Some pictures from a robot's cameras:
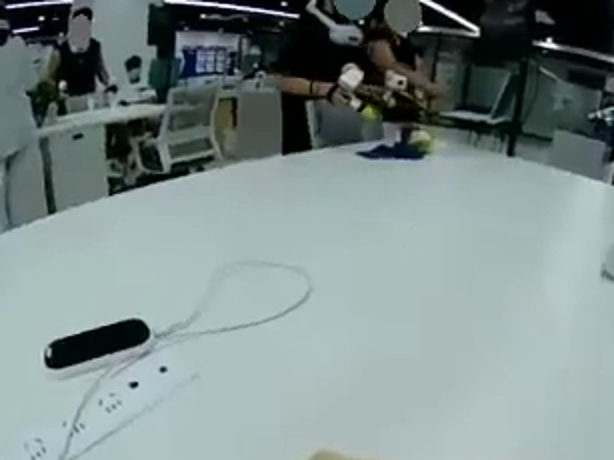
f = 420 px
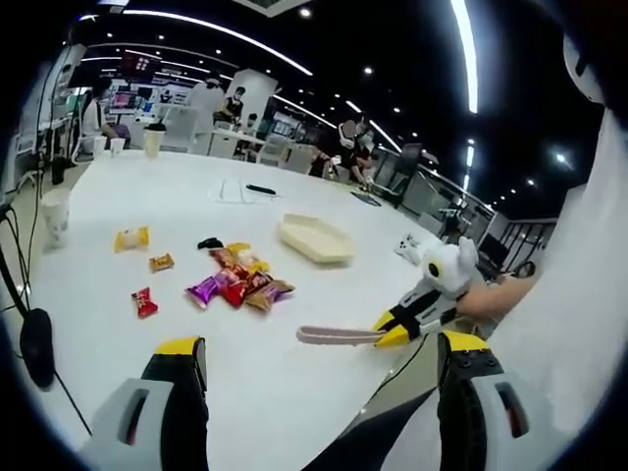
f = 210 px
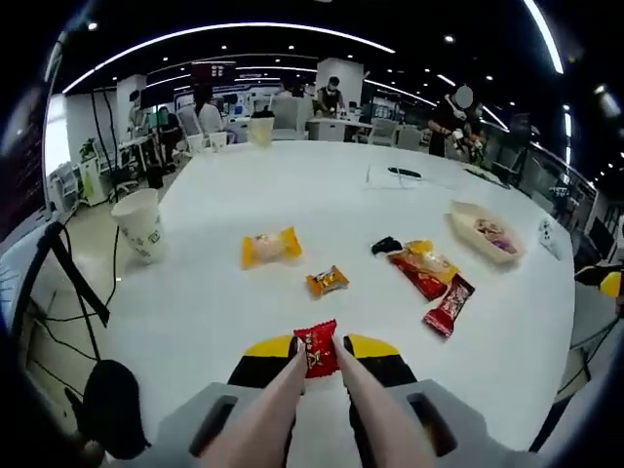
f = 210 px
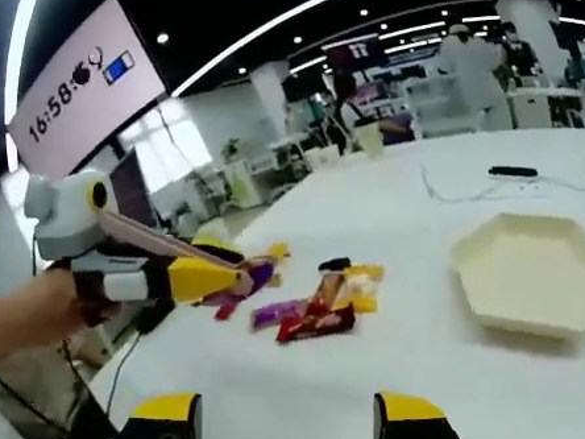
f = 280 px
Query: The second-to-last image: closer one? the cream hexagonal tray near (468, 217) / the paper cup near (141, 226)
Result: the paper cup
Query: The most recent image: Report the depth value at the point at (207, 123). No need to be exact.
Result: 4866 millimetres
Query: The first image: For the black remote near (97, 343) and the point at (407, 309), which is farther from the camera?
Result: the point at (407, 309)
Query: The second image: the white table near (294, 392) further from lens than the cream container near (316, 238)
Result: no
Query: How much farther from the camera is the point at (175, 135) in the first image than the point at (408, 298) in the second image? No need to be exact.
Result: 2367 millimetres
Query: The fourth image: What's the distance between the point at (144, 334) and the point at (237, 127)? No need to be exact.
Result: 5104 millimetres
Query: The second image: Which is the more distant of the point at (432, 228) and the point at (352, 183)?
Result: the point at (432, 228)
